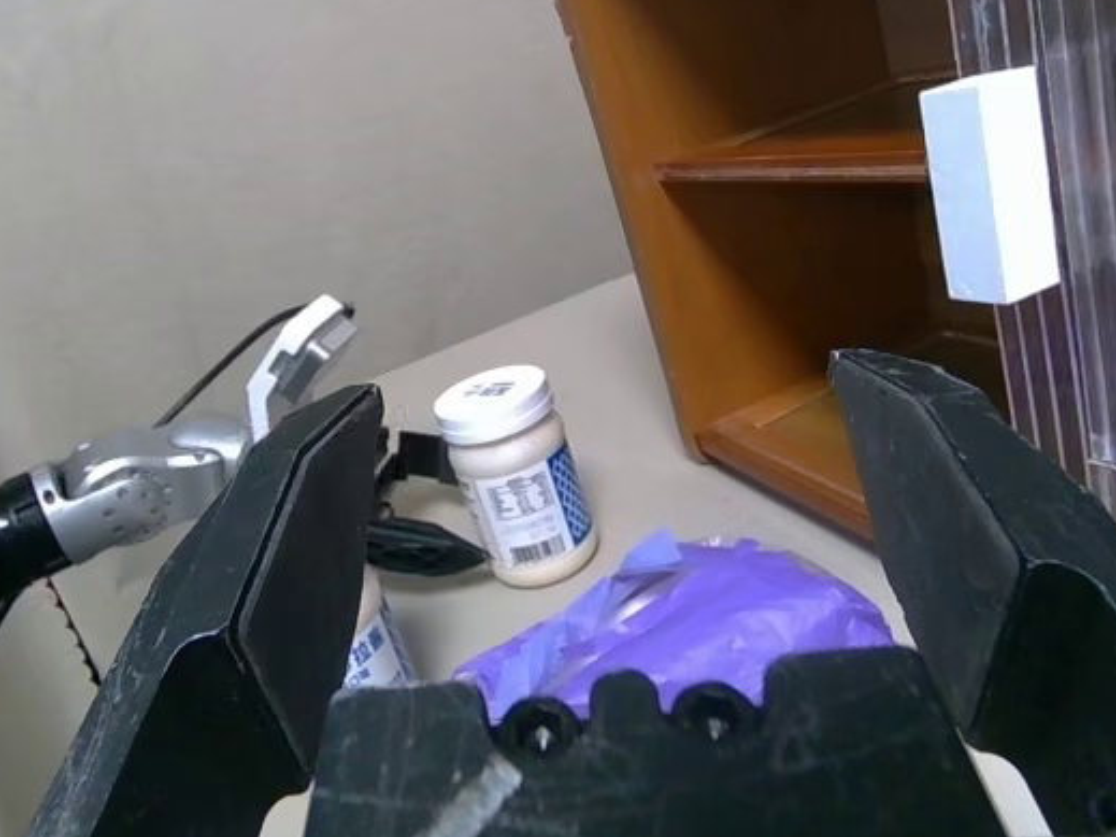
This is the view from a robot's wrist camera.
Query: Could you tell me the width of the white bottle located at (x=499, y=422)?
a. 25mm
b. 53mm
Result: b.
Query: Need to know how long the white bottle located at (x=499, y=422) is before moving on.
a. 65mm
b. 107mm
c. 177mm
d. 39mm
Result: b.
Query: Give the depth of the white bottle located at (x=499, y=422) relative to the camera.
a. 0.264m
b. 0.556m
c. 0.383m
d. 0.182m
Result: c.
